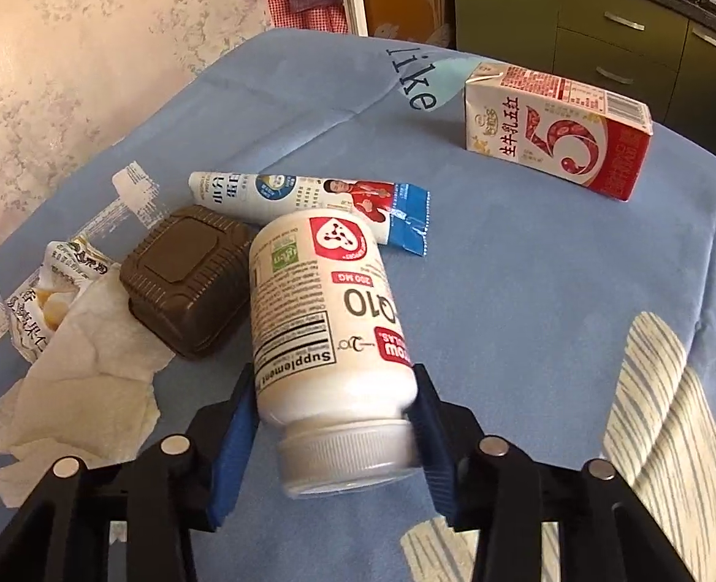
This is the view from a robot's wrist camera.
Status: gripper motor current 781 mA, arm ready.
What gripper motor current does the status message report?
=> The status message reports a gripper motor current of 781 mA.
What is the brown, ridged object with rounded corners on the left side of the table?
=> A small plastic tray or container
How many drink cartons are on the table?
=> Just one
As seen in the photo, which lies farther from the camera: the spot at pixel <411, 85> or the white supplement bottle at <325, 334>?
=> the spot at pixel <411, 85>
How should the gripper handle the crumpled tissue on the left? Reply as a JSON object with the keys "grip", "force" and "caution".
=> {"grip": "pinch a raised fold", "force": "light", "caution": "it can tear easily, so lift it slowly"}
